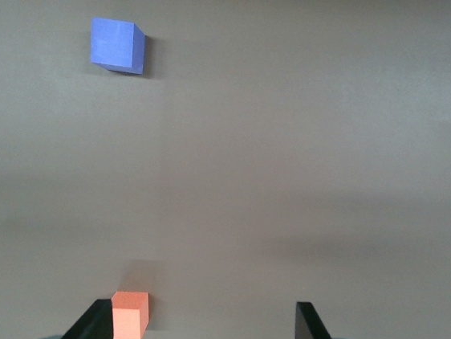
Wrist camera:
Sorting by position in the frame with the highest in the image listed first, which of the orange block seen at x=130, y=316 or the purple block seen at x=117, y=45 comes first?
the purple block
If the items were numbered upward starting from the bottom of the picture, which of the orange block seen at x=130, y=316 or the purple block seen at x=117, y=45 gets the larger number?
the purple block
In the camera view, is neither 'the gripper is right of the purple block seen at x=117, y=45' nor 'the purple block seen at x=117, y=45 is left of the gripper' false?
yes
